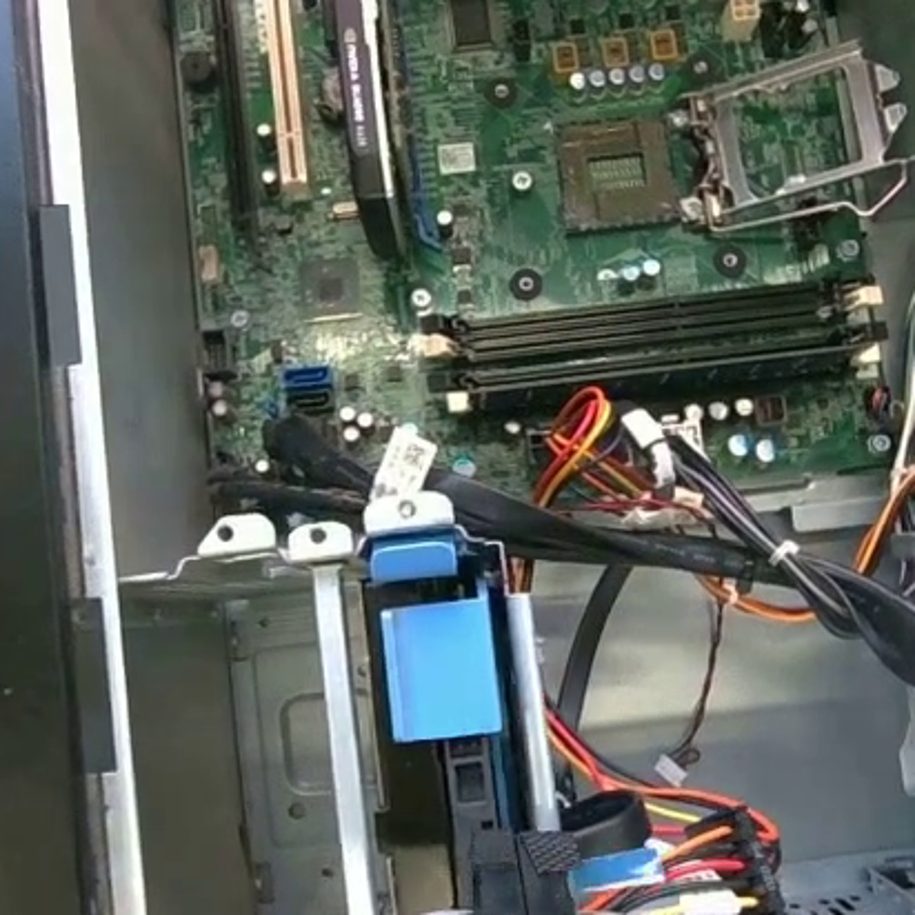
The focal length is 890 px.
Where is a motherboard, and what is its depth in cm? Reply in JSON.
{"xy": [469, 203], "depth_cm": 32.4}
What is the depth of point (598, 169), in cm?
32.3
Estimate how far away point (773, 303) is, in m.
0.313
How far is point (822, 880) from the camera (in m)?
0.315
